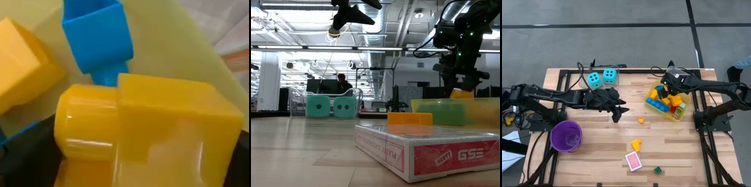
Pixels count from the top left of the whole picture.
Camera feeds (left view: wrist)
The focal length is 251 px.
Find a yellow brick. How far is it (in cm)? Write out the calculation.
Position in the image: (147, 143)
Opposite edges: (58, 146), (234, 146)
Apparent size = 234 - 58 = 176 px
Physical size ≈ 5.7 cm
Distance = focal length · physical size / apparent size = 251 · 5.7 / 176 = 8.1 cm
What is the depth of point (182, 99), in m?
0.085
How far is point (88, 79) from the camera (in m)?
0.188
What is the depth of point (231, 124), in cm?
7.6
